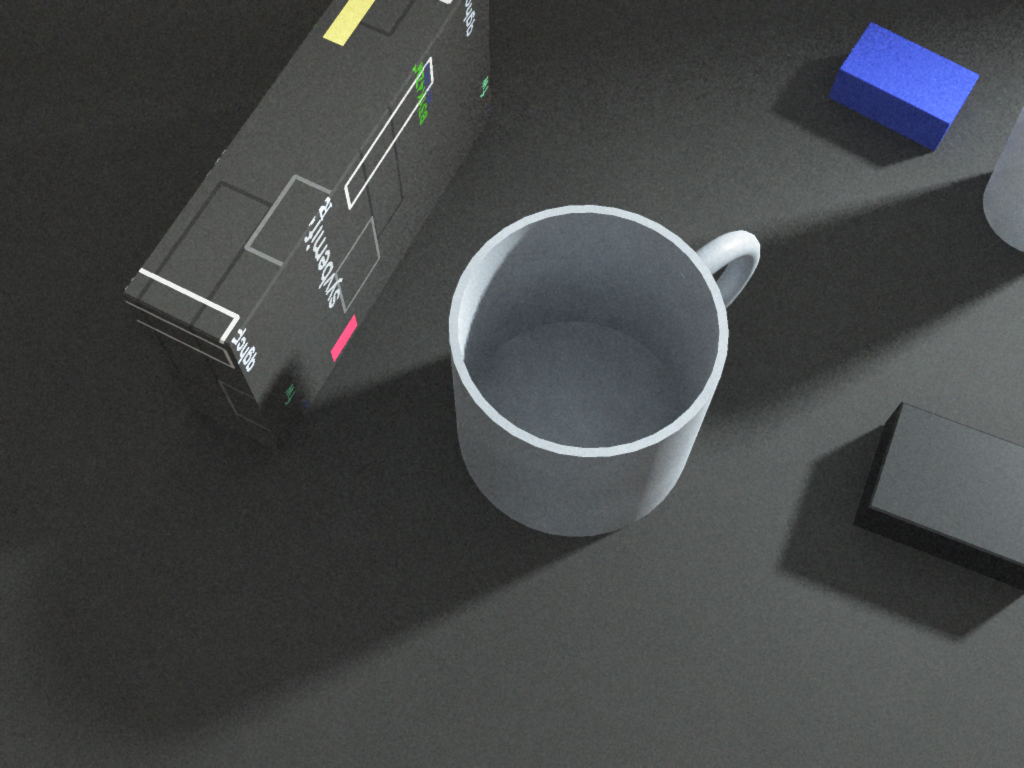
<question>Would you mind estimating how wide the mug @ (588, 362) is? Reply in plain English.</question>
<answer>In reality, the mug @ (588, 362) is 89 mm wide.</answer>
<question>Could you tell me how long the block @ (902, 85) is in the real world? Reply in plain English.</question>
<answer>The longest measurement of the block @ (902, 85) is around 52 mm.</answer>
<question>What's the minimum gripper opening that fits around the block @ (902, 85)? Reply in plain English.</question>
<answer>The block @ (902, 85) measures 36 mm across.</answer>
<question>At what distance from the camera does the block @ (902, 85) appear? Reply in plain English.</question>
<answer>Looking through the camera, the block @ (902, 85) is about 532 mm away.</answer>
